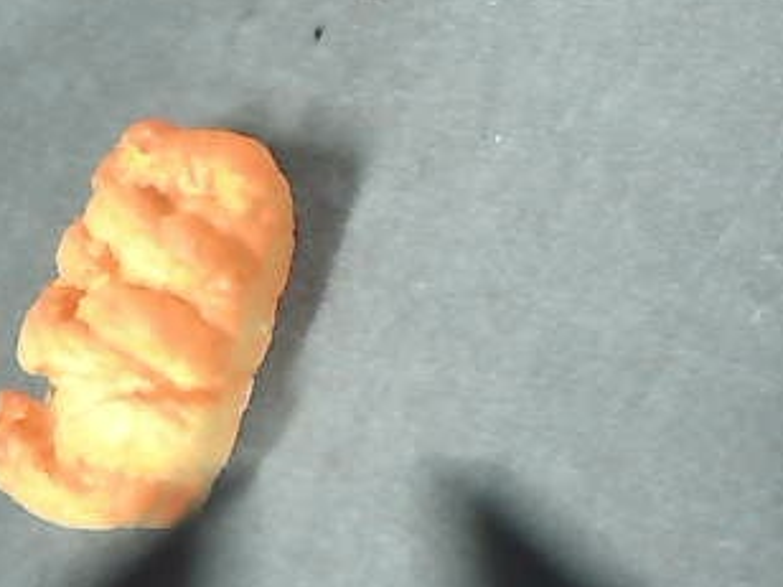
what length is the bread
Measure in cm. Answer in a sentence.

Lengthwise, the bread comes in at around 10 centimetres.

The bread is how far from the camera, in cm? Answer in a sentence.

Measured from the camera, the bread is 28 centimetres away.

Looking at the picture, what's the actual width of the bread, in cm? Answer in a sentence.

The span of the bread from edge to edge is 6 centimetres.

